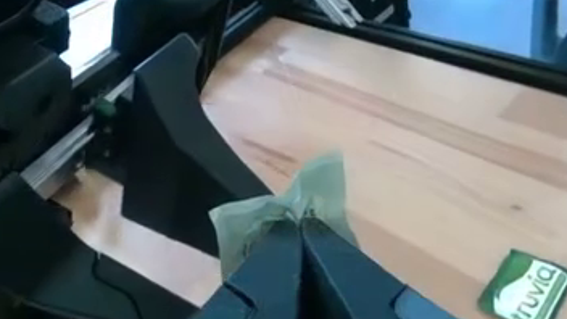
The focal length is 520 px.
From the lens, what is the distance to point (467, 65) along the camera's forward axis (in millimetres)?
492

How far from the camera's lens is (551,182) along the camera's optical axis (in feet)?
1.25

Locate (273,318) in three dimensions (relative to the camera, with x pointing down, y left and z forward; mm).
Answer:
(20, 1, 65)

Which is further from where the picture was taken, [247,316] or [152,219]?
[152,219]

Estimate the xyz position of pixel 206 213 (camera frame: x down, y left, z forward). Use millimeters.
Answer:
(16, 23, 155)

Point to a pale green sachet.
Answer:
(287, 202)

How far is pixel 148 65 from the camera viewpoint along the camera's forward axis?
14.8 centimetres

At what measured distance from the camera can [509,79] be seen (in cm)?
46.9

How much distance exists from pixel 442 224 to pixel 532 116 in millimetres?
127

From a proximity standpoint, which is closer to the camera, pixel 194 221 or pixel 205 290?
pixel 194 221

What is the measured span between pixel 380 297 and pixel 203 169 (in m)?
0.08

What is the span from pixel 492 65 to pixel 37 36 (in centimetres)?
42.1

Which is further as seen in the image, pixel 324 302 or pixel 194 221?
pixel 194 221

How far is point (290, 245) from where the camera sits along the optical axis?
9.0 centimetres

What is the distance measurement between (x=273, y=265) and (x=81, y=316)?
0.172ft

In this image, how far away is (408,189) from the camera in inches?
15.95

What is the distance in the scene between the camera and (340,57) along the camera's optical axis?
545mm

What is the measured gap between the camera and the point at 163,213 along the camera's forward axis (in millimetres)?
167
